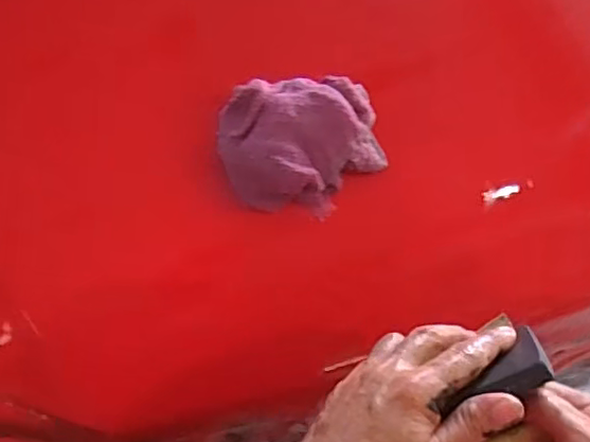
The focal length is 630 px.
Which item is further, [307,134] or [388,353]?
[307,134]

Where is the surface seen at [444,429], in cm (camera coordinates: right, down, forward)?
(9.0, 12.5, 38.2)

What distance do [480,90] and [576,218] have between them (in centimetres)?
110.7

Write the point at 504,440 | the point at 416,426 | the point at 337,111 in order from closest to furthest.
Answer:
the point at 416,426 → the point at 504,440 → the point at 337,111

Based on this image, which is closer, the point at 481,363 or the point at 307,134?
the point at 481,363

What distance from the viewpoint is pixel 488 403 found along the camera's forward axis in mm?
381

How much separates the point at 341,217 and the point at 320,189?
7.62 inches

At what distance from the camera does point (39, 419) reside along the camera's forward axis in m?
0.542

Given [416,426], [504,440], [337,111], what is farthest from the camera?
[337,111]

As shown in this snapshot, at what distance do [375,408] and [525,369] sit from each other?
0.100 m

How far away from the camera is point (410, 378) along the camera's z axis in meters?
0.388

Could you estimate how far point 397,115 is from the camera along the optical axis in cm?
170.5

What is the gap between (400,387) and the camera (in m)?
0.382

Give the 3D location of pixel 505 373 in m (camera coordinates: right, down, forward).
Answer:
(0.133, 0.096, 0.399)

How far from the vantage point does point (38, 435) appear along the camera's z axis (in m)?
0.549

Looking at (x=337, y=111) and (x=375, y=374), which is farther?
(x=337, y=111)

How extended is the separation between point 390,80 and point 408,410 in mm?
1380

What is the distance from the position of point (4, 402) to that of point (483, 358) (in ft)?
1.266

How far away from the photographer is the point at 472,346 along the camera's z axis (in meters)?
0.415

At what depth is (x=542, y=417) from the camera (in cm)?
40.6

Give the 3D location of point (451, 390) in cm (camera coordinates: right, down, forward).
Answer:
(9.7, 10.4, 39.2)

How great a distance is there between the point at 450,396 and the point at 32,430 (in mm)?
359

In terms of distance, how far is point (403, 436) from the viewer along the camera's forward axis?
37.1 centimetres
